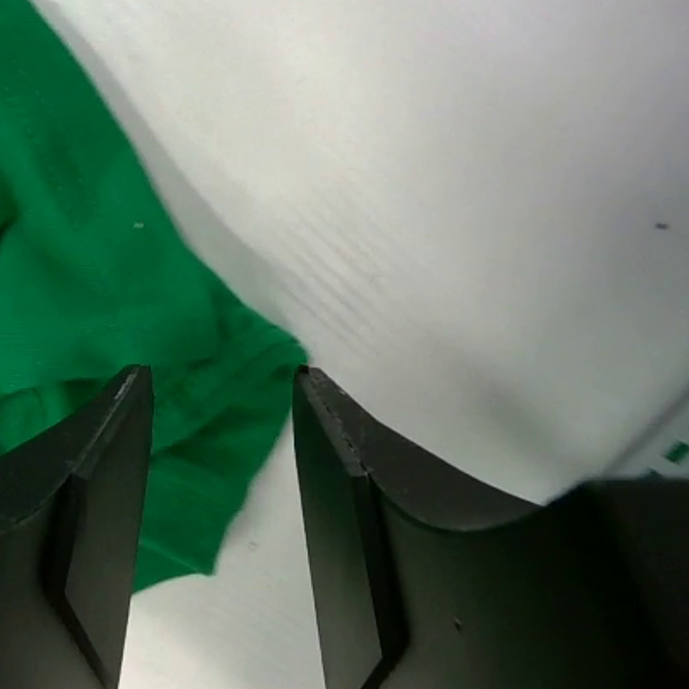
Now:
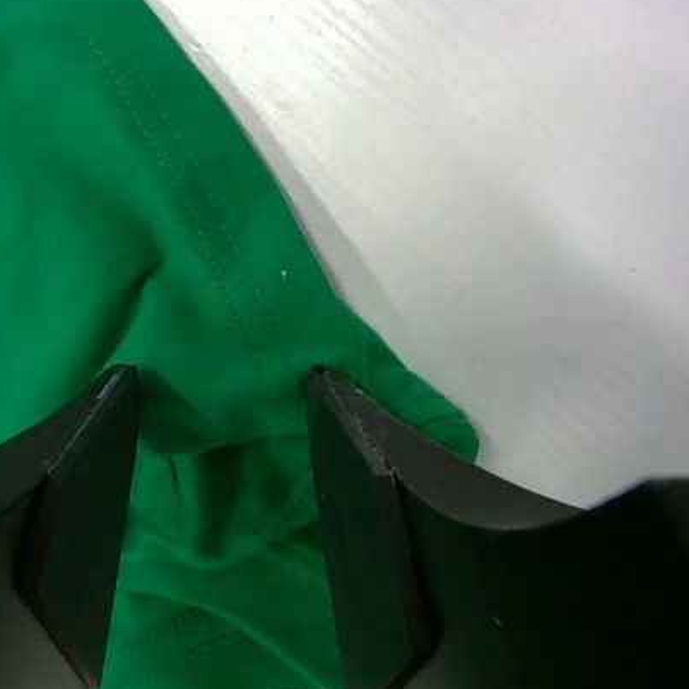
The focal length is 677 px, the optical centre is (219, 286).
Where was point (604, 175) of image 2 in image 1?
[403, 127]
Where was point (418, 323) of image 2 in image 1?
[259, 255]
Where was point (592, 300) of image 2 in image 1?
[394, 229]
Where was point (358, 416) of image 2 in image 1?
on the gripper
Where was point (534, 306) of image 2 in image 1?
[351, 236]
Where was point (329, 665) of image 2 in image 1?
[199, 552]
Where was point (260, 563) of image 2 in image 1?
hidden
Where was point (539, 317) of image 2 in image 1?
[355, 244]
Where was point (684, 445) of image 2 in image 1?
[456, 336]
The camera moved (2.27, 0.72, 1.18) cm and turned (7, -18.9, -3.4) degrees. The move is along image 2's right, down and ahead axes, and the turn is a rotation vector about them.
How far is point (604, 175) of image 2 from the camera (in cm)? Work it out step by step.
In image 1: (403, 127)
Lens distortion: small
Without the rotation = (403, 127) rotated by (-7, 18.9, 3.4) degrees = (678, 214)
Disparity in x = 678 - 604 = 74 px
Pixels from centre = 678 - 219 = 459 px
Depth = (focal length * move right - pixels from centre * move ahead) / disparity = (677 * 2.27 - 459 * 1.18) / 74 = (1536.79 - 541.62) / 74 = 995.17 / 74 = 13.4 cm
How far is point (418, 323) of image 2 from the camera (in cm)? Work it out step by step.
In image 1: (259, 255)
Lens distortion: small
Without the rotation = (259, 255) rotated by (-7, 18.9, 3.4) degrees = (496, 349)
Disparity in x = 496 - 418 = 78 px
Pixels from centre = 496 - 219 = 277 px
Depth = (focal length * move right - pixels from centre * move ahead) / disparity = (677 * 2.27 - 277 * 1.18) / 78 = (1536.79 - 326.86) / 78 = 1209.93 / 78 = 15.5 cm
